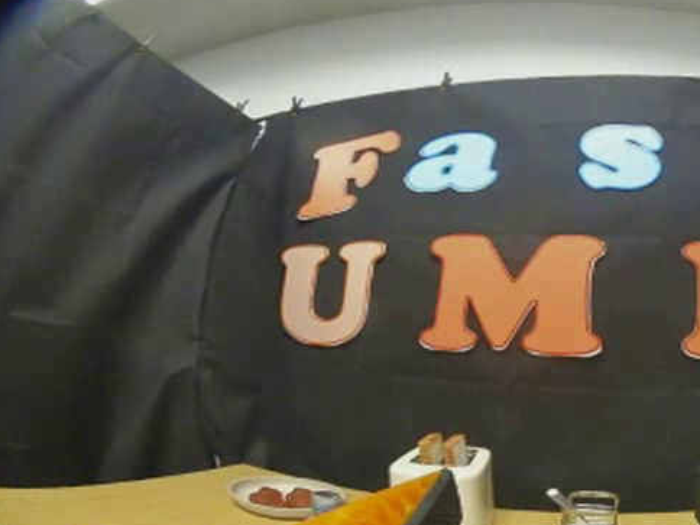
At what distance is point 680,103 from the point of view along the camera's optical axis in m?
0.873

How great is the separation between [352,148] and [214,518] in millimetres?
1047

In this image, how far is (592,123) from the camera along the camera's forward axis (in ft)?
3.162

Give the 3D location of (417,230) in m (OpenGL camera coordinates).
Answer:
(0.153, 0.083, -1.089)

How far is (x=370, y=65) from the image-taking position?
1856mm

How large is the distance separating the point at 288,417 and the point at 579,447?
2.290 ft

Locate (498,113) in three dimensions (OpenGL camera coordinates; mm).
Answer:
(336, 434, -1098)

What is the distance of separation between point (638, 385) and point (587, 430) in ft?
0.471

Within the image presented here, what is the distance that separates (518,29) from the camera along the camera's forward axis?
1.692m

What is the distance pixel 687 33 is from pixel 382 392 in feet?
6.410

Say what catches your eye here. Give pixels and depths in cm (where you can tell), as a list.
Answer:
- shallow plate [281,495]: 80.0 cm
- small clear glass container [587,524]
- white toaster [470,492]

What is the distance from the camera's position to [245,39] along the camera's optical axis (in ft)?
7.612

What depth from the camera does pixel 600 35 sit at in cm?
155.2

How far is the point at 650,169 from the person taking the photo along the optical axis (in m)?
0.856

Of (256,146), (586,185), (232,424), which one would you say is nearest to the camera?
(586,185)

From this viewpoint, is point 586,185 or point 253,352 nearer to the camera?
point 586,185

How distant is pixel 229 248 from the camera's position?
134.8 cm

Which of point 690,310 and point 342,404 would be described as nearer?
point 690,310
